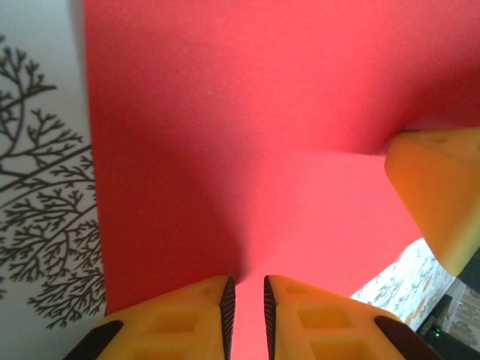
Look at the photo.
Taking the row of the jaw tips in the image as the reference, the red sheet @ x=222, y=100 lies above it.
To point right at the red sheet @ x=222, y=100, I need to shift 0 in to the left and 2 in up.
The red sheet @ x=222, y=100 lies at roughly 3 in from the camera.
